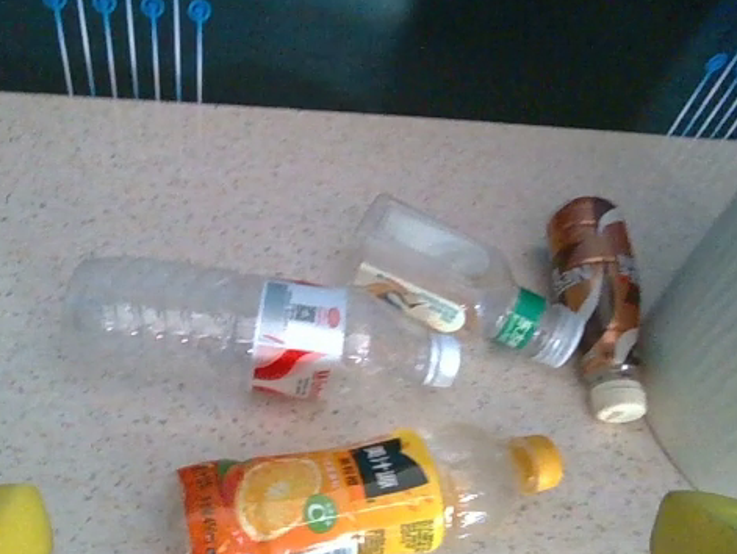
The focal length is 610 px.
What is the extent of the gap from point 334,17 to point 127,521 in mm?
419

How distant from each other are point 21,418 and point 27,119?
28.2 centimetres

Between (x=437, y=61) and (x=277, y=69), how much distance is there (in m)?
0.146

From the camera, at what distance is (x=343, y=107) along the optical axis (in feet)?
1.924

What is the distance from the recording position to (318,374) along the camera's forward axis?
335mm

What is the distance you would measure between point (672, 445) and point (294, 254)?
0.940 ft

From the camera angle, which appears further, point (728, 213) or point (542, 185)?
point (542, 185)

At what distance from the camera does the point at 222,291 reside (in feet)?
1.106

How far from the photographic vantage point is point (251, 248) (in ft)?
1.472

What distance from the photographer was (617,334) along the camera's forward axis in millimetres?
411

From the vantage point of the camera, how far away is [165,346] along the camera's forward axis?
32.8cm

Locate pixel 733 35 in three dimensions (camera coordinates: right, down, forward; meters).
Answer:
(0.349, -0.232, 0.605)

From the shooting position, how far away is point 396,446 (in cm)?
30.0

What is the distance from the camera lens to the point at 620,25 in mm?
575

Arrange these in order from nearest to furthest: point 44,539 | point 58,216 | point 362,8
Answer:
point 44,539
point 58,216
point 362,8

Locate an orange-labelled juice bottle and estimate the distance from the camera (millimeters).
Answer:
(340,526), 272 millimeters

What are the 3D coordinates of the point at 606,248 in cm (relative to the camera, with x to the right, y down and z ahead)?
(16.8, -2.0, 43.9)

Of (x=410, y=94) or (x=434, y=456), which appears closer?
(x=434, y=456)
